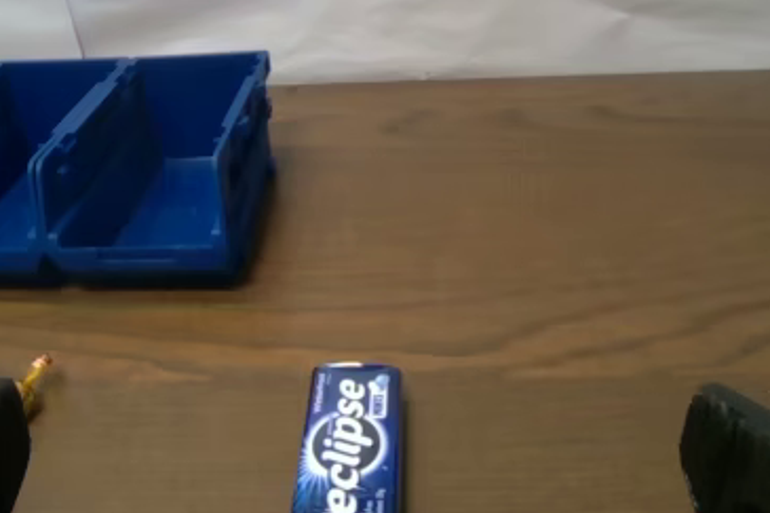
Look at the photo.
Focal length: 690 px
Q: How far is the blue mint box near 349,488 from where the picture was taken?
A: ~246 mm
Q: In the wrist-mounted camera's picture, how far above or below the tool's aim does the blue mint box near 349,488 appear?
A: Down by 143 mm
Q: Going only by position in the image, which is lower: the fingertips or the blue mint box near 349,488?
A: The blue mint box near 349,488
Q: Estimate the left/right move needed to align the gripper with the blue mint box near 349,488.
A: Left by 6 mm
